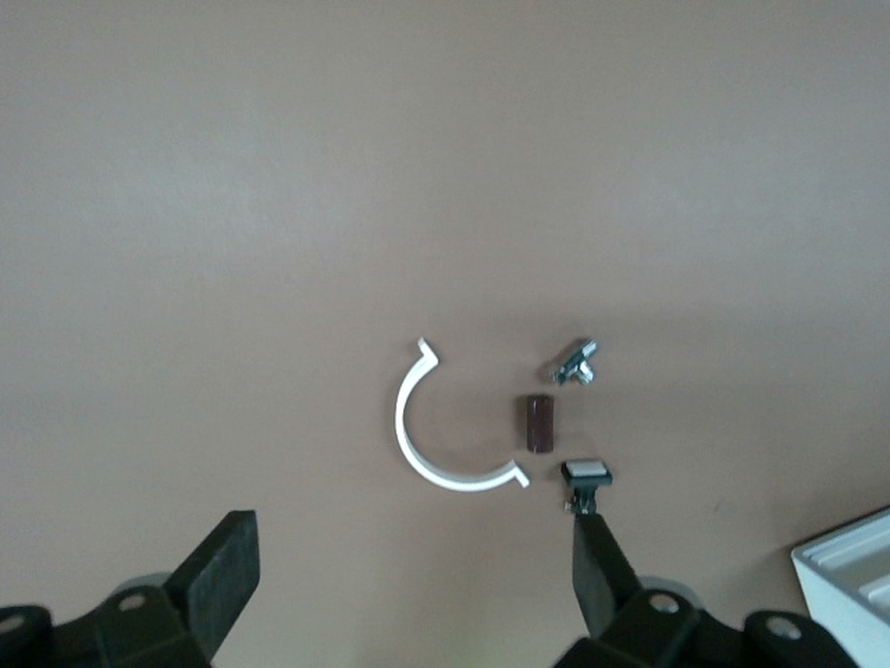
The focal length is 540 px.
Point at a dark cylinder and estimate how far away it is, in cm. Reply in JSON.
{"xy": [538, 404], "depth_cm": 58.3}
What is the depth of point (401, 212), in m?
0.563
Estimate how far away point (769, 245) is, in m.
0.598
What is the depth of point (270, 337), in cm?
57.3
